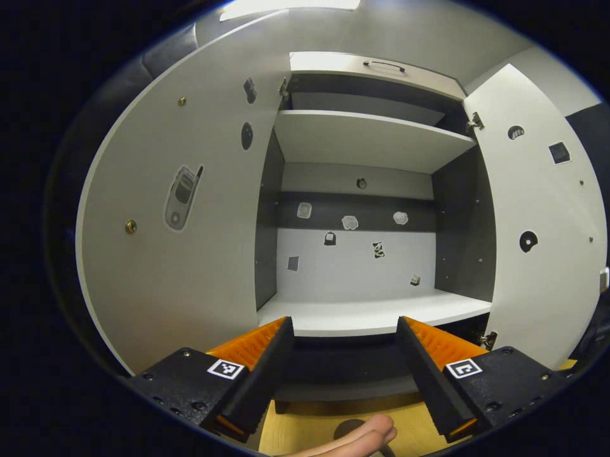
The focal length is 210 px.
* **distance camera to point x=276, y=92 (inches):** 12
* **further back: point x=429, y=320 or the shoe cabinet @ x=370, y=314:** shoe cabinet @ x=370, y=314
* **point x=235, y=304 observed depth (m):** 0.21
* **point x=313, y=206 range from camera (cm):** 57
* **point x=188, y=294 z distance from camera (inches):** 5
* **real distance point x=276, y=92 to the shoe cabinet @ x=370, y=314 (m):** 0.51
